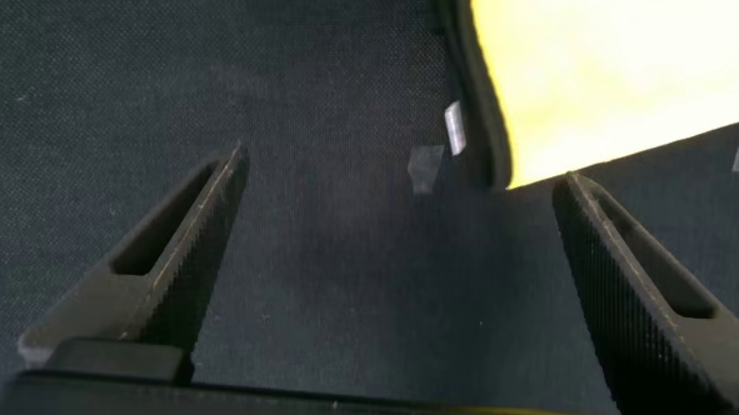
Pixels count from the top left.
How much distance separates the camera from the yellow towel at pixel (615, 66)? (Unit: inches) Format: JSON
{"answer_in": 8.6}
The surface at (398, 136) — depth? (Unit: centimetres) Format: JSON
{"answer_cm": 21.2}
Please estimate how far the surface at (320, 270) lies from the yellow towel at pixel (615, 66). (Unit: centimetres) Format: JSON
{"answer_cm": 19.1}
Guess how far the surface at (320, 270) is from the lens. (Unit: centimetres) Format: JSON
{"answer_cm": 21.8}
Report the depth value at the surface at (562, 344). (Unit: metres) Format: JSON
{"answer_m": 0.256}
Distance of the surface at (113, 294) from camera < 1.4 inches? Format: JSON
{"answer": false}
